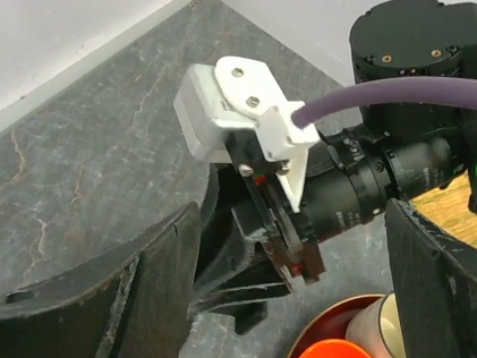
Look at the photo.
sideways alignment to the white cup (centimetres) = 8.3 to the right
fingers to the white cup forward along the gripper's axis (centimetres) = 7.2
